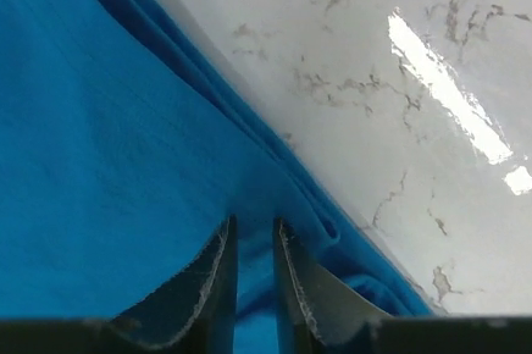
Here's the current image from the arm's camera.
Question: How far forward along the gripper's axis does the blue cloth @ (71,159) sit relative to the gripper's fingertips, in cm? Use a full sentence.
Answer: Depth-wise, along the approach, the blue cloth @ (71,159) lies in front of the fingers by 2.1 cm.

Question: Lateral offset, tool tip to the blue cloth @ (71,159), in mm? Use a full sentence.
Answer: Compared with the fingertips, the blue cloth @ (71,159) sits off to the side by 59 mm left.

